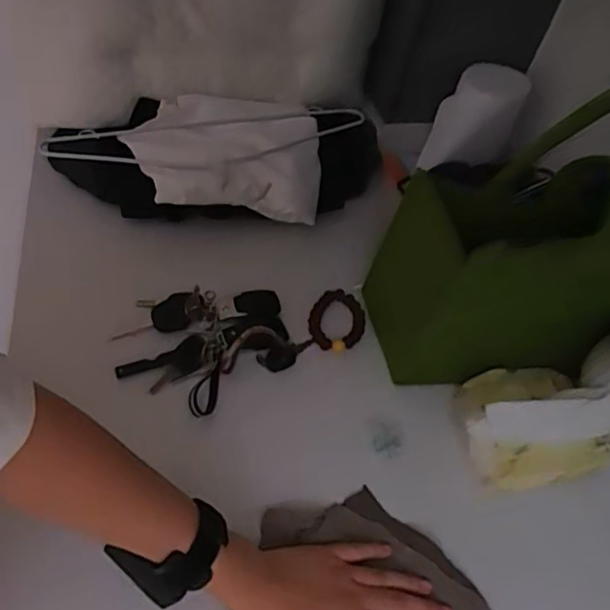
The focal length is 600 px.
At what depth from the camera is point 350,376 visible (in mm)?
664

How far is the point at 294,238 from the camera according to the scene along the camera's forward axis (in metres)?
0.767

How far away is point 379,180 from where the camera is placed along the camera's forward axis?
0.862m

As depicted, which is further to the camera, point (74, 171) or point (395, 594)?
point (74, 171)

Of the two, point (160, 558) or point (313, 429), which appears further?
point (313, 429)

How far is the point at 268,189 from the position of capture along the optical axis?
689mm

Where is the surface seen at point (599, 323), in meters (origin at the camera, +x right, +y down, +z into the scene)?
(0.283, 0.012, 0.637)

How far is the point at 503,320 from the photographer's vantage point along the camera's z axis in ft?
2.011

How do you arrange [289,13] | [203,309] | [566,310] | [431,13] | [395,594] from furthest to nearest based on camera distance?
1. [431,13]
2. [289,13]
3. [203,309]
4. [566,310]
5. [395,594]

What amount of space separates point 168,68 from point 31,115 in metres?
0.276

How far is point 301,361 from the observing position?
2.178ft

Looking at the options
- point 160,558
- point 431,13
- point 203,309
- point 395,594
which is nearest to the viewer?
point 160,558

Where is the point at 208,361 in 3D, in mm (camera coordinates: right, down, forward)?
(-104, 57, 637)

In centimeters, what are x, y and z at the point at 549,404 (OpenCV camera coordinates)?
(21.7, 8.5, 59.6)

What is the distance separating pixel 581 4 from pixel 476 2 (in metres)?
0.137

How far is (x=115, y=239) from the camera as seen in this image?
0.730 metres

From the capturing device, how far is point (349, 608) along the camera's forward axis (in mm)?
496

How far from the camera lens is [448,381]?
67.6 cm

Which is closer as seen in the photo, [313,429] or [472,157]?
[313,429]

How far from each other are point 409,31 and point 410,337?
481mm

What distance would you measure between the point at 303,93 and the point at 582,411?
1.756 ft

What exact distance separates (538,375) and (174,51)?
0.580 meters

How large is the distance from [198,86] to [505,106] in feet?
1.350
